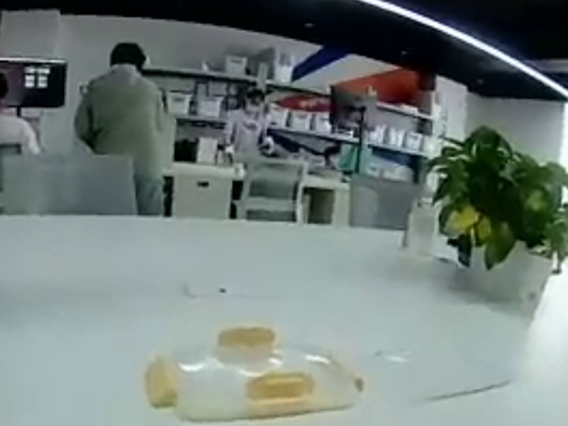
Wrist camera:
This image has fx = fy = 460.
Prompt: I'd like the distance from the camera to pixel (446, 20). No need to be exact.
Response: About 5.04 m.

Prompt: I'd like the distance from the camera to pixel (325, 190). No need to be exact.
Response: About 3.53 m.

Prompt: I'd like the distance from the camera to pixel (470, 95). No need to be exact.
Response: About 7.49 m.

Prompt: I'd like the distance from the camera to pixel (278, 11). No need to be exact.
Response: About 5.92 m.

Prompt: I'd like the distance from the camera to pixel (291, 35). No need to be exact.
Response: About 6.36 m.

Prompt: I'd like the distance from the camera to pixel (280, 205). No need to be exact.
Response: About 3.36 m.

